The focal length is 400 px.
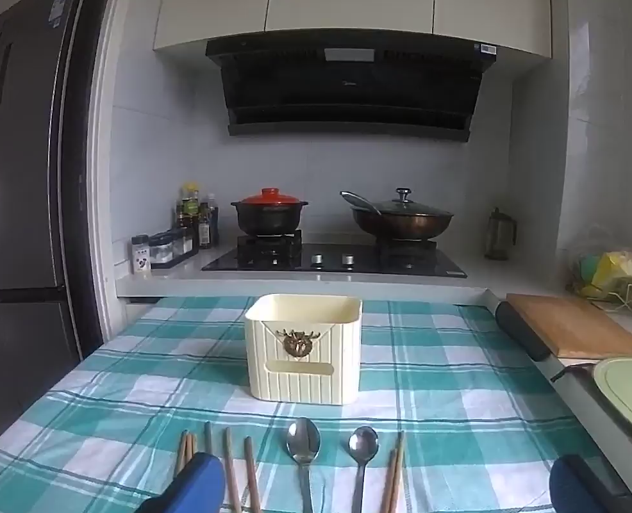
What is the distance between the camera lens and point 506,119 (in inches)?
54.59

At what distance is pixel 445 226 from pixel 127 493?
109.3cm

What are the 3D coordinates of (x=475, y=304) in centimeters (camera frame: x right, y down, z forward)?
(40.7, 11.6, 94.9)

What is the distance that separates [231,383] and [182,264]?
697 mm

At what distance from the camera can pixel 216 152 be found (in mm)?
1546

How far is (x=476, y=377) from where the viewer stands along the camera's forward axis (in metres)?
0.596

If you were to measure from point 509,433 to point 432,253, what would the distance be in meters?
0.793

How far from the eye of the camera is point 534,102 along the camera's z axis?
114.9 cm

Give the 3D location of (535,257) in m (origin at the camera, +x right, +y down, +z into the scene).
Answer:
(0.685, -0.019, 1.111)

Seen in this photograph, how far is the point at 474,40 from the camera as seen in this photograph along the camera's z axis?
101.0 cm

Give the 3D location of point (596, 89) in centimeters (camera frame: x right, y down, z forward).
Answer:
(77.4, -55.1, 87.4)

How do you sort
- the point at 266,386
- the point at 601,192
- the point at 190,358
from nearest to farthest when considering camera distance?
the point at 266,386, the point at 190,358, the point at 601,192

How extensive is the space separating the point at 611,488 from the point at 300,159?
56.57 inches

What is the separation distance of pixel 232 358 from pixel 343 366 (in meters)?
0.259

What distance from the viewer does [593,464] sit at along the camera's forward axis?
34.4 centimetres

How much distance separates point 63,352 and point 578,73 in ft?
5.790

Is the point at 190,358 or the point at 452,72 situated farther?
the point at 452,72

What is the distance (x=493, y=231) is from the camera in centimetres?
135.3

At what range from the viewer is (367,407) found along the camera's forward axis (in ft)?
1.727

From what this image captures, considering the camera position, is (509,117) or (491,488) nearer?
(491,488)

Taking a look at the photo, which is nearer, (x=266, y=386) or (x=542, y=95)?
(x=266, y=386)

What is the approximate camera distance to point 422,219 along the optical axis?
1.123 m

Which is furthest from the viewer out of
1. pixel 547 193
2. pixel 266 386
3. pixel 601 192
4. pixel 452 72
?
pixel 452 72
